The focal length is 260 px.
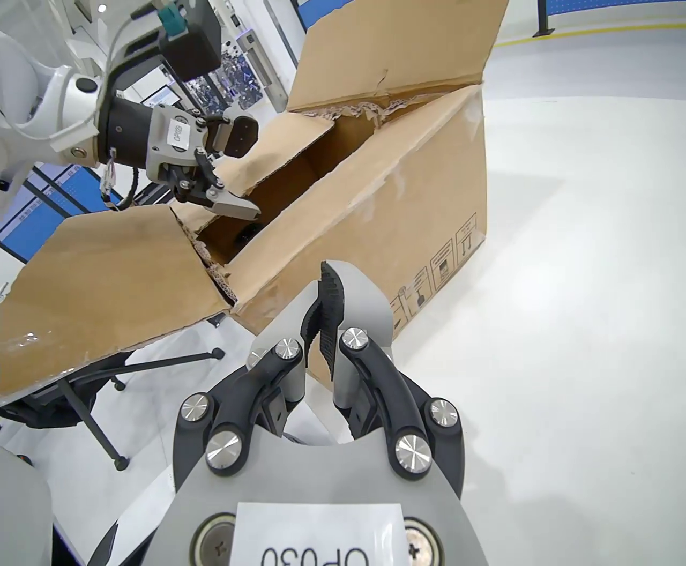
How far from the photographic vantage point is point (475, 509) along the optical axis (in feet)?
0.509

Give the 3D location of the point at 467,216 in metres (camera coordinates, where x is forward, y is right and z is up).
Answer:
(0.237, 0.137, 0.060)

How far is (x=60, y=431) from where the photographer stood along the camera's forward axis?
1.488 meters

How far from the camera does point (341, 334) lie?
0.092 meters

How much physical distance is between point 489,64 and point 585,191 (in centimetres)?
251.3

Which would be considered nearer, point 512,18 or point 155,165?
point 155,165

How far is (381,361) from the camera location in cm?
7.9

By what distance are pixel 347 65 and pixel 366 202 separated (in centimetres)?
23.4

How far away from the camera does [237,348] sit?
1.219 m

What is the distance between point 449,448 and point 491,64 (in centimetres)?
284.1

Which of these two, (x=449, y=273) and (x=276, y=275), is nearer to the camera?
(x=276, y=275)

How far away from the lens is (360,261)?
7.34 inches

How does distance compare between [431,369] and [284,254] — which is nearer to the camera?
[284,254]

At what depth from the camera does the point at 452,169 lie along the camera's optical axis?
0.197 meters

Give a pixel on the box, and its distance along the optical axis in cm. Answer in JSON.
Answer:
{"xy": [402, 215], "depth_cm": 18.9}

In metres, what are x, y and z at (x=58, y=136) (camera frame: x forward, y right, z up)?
(0.179, -0.195, 0.107)

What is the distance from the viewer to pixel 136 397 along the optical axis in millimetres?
1354

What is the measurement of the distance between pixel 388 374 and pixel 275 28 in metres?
4.688
